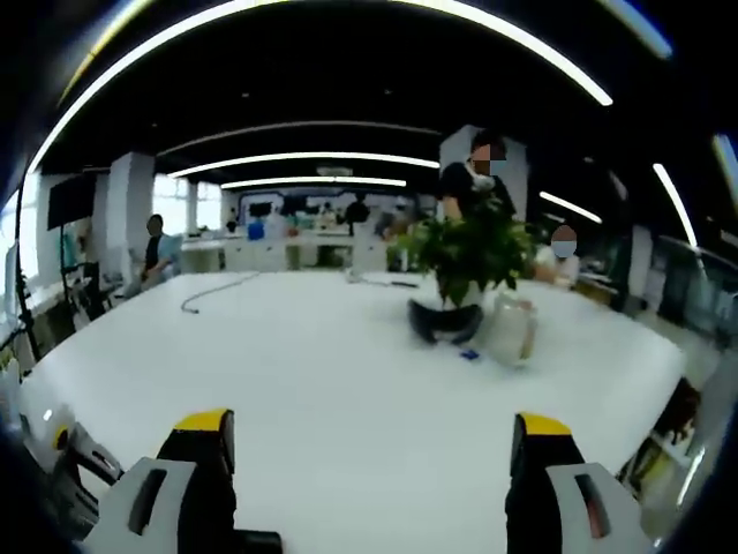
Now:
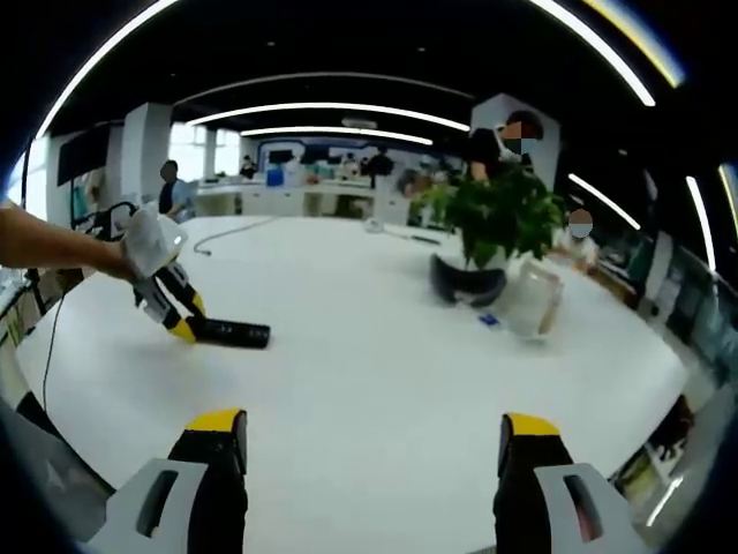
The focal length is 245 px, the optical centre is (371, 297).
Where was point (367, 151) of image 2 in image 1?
[343, 199]
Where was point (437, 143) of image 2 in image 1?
[410, 184]
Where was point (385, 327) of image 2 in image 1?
[369, 374]
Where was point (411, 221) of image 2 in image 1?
[390, 265]
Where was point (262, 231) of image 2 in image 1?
[246, 288]
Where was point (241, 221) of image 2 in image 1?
[225, 277]
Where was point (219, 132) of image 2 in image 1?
[200, 185]
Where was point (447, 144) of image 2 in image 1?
[420, 184]
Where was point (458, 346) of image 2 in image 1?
[441, 384]
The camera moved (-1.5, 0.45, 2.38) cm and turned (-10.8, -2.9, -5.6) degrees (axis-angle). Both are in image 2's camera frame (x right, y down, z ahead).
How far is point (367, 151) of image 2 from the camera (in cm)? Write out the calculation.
Same point in image 1: (343, 199)
Lens distortion: too large to triangulate
Depth by eye ≈ 470.4 cm
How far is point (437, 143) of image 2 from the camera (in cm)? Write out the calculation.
Same point in image 1: (410, 184)
Lens distortion: too large to triangulate
Depth by eye ≈ 441.2 cm
